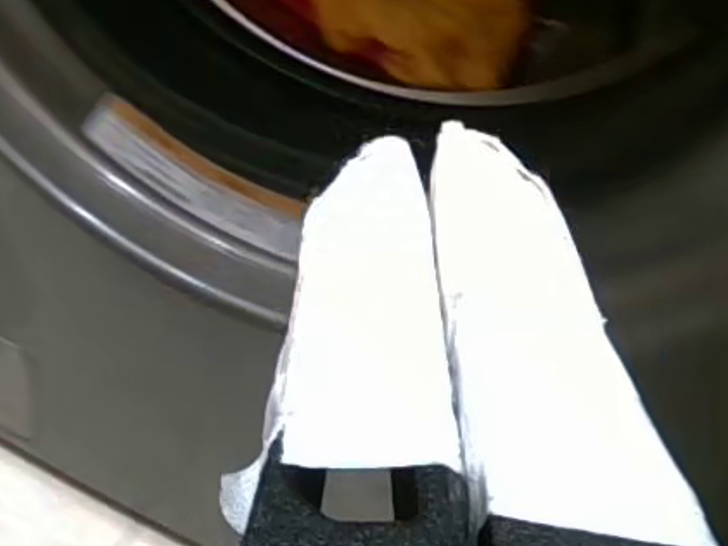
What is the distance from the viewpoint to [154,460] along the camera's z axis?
755mm

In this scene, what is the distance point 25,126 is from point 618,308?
12.88 inches

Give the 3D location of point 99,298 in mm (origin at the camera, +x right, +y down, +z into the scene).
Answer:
(-156, 14, 659)

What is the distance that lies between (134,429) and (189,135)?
0.238 metres

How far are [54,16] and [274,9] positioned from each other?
0.712ft

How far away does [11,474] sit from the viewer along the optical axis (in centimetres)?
83.3

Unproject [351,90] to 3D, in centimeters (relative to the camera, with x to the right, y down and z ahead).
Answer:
(-0.7, -10.2, 62.3)

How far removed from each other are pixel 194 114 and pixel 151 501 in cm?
32.4

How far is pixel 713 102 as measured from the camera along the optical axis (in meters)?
0.477

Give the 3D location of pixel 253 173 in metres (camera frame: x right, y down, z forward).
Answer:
(-0.059, -0.053, 0.589)

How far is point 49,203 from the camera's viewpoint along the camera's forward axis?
61.0 cm

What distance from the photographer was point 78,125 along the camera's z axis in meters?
0.607

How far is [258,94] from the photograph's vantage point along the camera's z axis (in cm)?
60.6

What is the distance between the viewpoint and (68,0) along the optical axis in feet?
1.885

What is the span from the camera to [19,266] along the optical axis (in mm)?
675

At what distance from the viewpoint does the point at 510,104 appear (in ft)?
1.974

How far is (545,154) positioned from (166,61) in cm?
20.9

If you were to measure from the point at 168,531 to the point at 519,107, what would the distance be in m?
0.424
